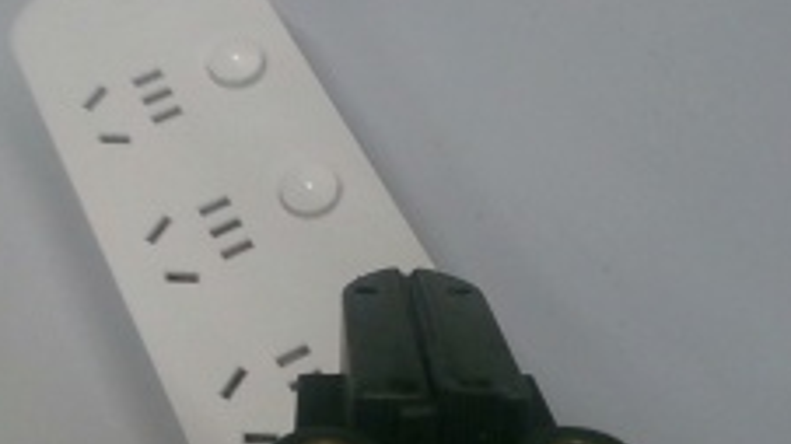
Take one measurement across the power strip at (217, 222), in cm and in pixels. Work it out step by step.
True size ~ 6.5 cm
Edges: (114, 269), (363, 157)
Apparent size = sqrt((363 - 114)**2 + (269 - 157)**2) = 273 px
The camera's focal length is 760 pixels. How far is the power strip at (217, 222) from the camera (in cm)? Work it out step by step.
Distance from the camera = focal length * true size / apparent size = 760 * 6.5 / 273 = 18.1 cm
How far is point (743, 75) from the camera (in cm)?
23.7
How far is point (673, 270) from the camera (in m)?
0.211
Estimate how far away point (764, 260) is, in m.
0.213
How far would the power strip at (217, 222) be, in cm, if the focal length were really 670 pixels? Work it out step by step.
Distance from the camera = focal length * true size / apparent size = 670 * 6.5 / 273 = 16.0 cm
